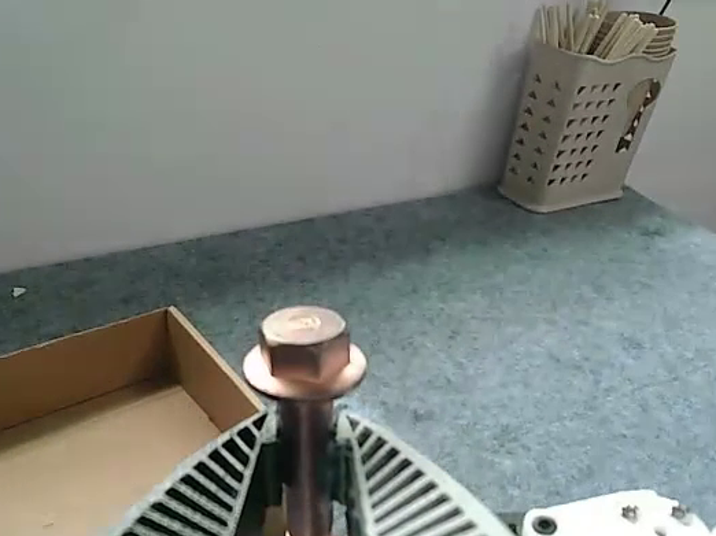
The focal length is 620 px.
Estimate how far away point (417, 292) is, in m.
0.506
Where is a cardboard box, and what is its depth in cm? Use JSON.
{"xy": [28, 448], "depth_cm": 33.8}
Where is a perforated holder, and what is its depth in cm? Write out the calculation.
Pixel: (585, 110)
Endpoints: (567, 207), (601, 60)
Size in the image = sqrt((601 - 567)**2 + (207 - 60)**2) = 151 px
Real size ~ 15.0 cm
Distance from the camera = focal length * real size / size in the image = 620 * 15.0 / 151 = 61.6 cm
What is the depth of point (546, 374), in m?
0.436
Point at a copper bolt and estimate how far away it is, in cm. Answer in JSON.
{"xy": [305, 362], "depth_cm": 10.7}
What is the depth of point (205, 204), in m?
0.527
